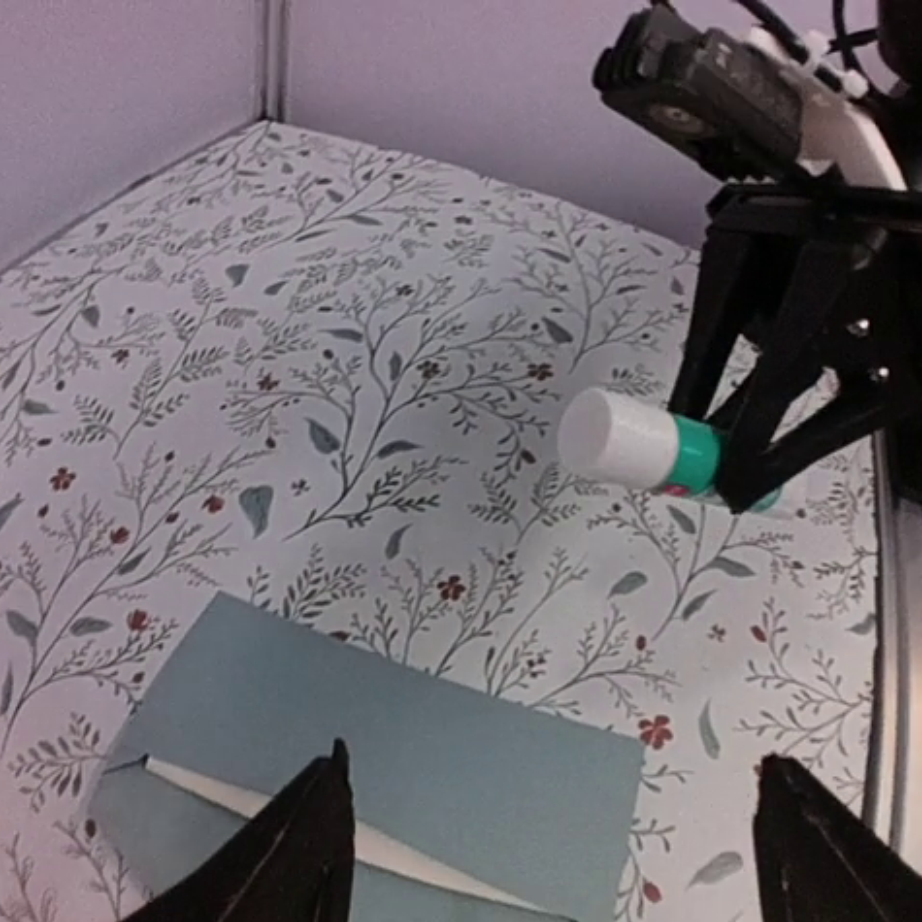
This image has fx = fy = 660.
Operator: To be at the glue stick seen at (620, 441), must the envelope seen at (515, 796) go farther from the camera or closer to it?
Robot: closer
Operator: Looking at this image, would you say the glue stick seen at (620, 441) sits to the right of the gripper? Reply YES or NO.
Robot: YES
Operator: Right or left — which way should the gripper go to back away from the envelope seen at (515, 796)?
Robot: right
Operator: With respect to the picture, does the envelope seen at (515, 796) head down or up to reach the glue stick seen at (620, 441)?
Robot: up
